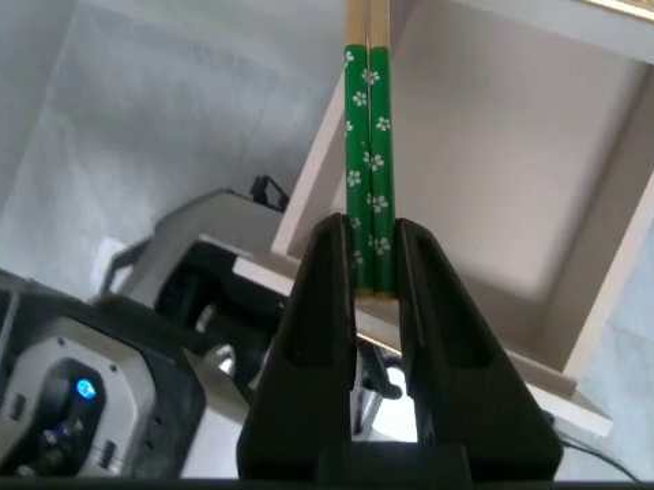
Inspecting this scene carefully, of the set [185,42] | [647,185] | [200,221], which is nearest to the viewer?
[647,185]

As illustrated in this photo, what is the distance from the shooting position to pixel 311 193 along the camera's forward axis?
0.481 meters

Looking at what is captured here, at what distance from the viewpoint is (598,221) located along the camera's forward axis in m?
0.489

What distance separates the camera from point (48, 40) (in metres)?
1.047

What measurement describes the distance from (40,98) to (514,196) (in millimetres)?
1113

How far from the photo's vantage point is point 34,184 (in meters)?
1.118

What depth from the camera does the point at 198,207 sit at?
30.44 inches

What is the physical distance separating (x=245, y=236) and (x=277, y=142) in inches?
11.74

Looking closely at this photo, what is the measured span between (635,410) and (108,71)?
53.70 inches

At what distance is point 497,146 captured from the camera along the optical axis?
0.555 meters

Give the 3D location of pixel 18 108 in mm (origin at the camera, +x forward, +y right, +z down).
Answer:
(1053, -722, -321)

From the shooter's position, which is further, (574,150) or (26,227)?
(26,227)

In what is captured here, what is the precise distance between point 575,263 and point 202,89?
840 millimetres

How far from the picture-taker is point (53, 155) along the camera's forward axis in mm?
1100

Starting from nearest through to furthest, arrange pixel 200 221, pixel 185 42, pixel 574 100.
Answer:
pixel 574 100 < pixel 200 221 < pixel 185 42

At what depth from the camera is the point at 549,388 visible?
1.341 feet

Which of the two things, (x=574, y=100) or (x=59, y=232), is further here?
(x=59, y=232)

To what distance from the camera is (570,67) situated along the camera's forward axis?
53.0 cm

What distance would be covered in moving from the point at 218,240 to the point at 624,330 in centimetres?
80.2

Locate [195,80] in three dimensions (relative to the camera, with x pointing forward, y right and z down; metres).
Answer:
(1.004, -0.294, -0.369)

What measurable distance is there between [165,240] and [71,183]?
0.487 meters

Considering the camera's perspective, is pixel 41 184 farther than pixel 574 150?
Yes

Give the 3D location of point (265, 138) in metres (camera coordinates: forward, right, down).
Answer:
(0.979, -0.135, -0.235)
